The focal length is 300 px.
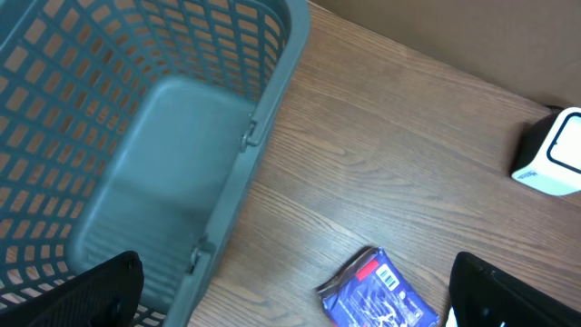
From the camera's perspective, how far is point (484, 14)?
46.8cm

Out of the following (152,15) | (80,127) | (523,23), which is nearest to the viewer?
(152,15)

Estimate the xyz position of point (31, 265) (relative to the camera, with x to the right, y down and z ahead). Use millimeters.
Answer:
(-348, 134, 389)

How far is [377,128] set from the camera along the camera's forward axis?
1.784 feet

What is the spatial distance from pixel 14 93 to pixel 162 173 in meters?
0.222

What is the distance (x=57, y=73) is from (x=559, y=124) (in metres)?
0.711

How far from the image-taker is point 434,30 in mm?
535

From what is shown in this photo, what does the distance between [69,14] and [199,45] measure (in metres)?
0.146

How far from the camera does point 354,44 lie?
1.925 ft

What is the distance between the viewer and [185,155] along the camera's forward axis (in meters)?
0.508

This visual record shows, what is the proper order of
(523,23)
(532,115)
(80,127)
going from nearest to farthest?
(80,127) < (523,23) < (532,115)

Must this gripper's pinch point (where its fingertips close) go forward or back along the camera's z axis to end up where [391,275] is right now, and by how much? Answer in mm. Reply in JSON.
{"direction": "forward", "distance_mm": 325}

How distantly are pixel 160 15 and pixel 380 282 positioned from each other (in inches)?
18.34

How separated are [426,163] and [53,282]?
604 mm

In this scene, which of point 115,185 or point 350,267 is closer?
point 350,267

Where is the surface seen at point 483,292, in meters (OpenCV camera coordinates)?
(0.047, 0.031, 0.072)

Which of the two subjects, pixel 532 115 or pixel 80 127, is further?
pixel 532 115

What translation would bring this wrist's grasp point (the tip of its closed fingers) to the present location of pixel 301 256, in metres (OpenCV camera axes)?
(0.017, 0.118, 0.393)

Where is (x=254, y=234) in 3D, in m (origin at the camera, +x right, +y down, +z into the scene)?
(-0.063, 0.118, 0.496)

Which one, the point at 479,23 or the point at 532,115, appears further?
the point at 532,115

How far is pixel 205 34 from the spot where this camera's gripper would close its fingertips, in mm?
367

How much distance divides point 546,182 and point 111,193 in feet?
2.384

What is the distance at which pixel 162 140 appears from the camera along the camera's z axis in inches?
20.24

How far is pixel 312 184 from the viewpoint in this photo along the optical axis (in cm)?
51.8

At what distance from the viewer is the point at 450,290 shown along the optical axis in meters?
0.086

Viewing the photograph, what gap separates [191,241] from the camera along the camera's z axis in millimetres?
474

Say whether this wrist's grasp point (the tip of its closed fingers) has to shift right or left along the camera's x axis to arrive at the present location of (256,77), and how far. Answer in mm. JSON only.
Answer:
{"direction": "left", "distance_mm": 52}
